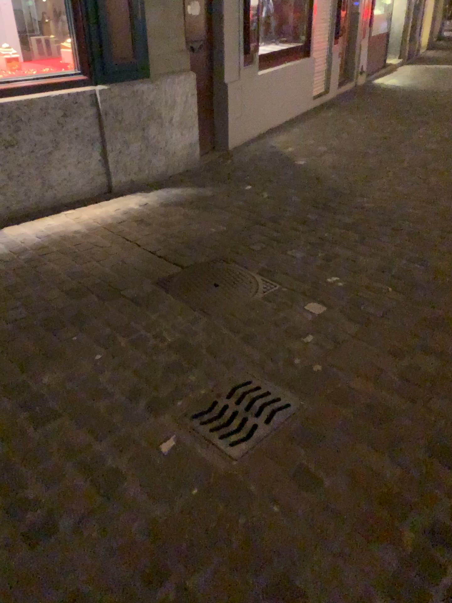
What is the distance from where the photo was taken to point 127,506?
58.1 inches

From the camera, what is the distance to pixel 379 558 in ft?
4.33

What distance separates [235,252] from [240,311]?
68cm

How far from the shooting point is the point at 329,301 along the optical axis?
257 cm

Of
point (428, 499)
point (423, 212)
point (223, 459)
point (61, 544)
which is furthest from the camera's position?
point (423, 212)

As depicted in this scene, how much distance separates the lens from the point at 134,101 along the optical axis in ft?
12.6

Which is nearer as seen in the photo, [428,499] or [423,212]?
[428,499]

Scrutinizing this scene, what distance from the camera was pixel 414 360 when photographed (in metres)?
2.10

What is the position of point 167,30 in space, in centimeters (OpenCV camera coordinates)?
(-47, -213, 397)

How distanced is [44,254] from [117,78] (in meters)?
1.56

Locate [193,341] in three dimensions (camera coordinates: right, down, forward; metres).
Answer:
(-0.15, 0.21, 2.25)

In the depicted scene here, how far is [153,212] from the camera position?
3652 mm

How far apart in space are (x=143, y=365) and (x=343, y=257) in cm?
152

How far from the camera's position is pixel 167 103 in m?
4.10

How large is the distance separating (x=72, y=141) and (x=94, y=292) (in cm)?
153

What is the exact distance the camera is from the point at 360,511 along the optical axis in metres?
1.46

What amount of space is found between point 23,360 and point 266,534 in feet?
4.20

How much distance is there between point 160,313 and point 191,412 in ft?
2.36

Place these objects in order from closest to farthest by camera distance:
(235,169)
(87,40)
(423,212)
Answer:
1. (87,40)
2. (423,212)
3. (235,169)

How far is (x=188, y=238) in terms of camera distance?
3250 mm

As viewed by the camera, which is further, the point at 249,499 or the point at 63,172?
the point at 63,172

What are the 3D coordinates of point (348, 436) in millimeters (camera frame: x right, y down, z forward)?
(434, 495, 1732)

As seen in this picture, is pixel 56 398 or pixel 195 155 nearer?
pixel 56 398
